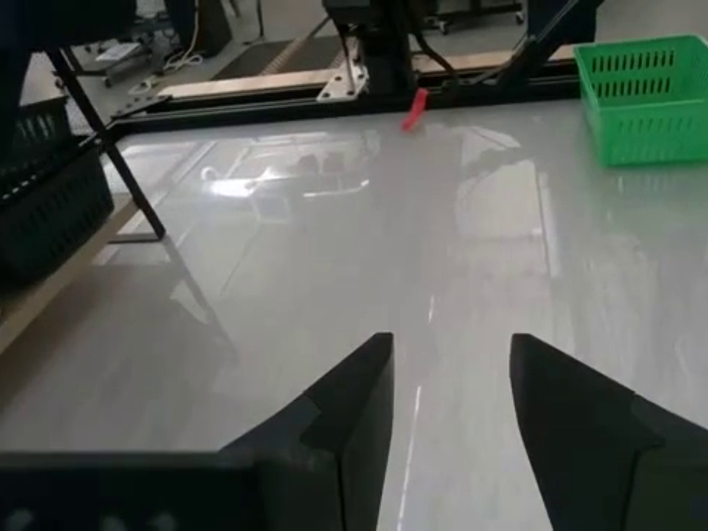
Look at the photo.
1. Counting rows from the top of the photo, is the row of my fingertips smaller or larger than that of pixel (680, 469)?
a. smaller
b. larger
a. smaller
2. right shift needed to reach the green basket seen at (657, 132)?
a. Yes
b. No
a. Yes
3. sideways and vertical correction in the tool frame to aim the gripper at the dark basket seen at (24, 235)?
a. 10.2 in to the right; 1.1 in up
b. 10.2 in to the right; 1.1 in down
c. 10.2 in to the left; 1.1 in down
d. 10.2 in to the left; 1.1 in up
c. 10.2 in to the left; 1.1 in down
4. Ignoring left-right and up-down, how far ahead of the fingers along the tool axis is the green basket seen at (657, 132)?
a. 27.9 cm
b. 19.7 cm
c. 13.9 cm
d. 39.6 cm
a. 27.9 cm
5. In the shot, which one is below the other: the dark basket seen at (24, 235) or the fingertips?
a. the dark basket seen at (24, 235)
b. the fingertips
b. the fingertips
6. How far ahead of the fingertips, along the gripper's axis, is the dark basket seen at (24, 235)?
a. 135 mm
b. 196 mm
b. 196 mm
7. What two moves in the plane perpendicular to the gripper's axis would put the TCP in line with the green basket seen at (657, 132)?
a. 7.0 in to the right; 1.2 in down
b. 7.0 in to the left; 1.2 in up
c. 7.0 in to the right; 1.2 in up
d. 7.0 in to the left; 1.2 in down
c. 7.0 in to the right; 1.2 in up
